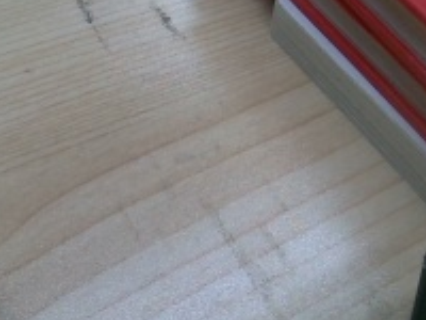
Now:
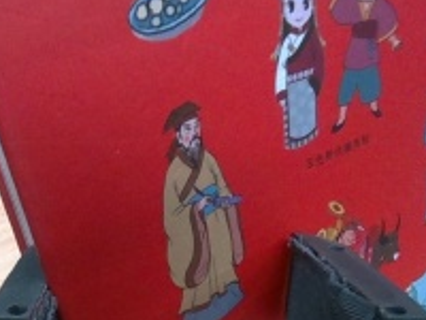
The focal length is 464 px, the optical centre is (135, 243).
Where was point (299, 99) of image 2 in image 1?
out of view
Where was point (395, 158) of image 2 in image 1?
out of view
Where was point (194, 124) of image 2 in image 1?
out of view
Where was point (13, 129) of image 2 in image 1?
moved
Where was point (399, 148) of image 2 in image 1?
out of view
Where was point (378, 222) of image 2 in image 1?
out of view
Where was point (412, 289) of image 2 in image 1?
out of view
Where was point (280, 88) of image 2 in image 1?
out of view
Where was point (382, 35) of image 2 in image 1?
out of view
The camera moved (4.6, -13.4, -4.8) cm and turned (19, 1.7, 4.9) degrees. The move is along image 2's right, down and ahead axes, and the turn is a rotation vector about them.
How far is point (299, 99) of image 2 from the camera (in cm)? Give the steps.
Match in image 1: out of view, so can't triangulate
Estimated depth ≈ 8.4 cm
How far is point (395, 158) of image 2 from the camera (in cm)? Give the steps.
Match in image 1: out of view, so can't triangulate
Estimated depth ≈ 10.1 cm
